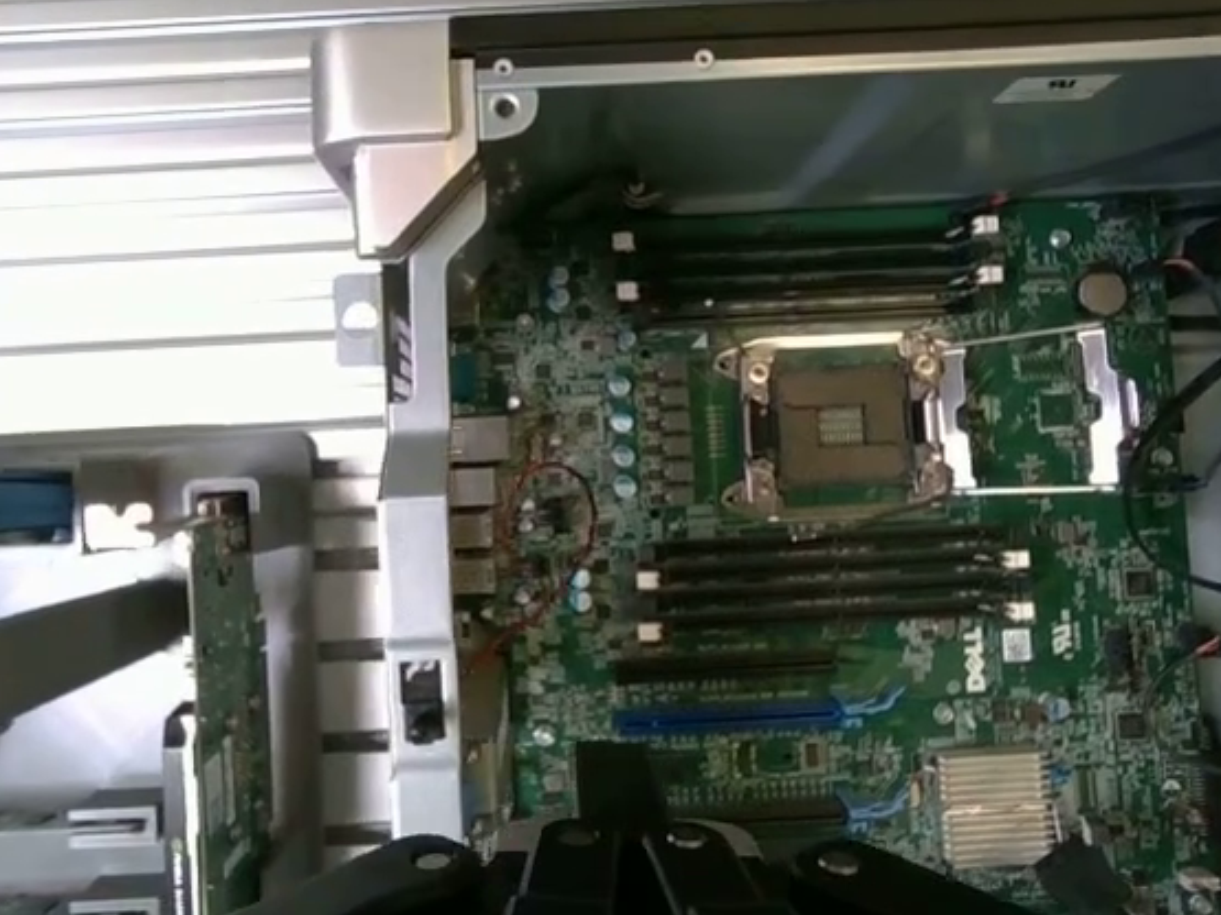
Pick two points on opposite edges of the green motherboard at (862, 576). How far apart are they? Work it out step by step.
Real span ≈ 27.4 cm
Edge pixels: (498, 590), (1151, 566)
Span in pixels = √((1151 − 498)² + (590 − 566)²) = 653 px
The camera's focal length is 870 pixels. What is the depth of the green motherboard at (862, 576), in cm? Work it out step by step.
Distance from the camera = focal length × real span ÷ span in pixels = 870 × 27.4 ÷ 653 = 36.5 cm
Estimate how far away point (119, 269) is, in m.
0.39
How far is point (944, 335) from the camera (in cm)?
36.3
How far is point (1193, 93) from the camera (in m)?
0.26
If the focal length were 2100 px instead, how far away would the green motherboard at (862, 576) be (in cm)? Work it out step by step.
Distance from the camera = focal length × real span ÷ span in pixels = 2100 × 27.4 ÷ 653 = 88.1 cm
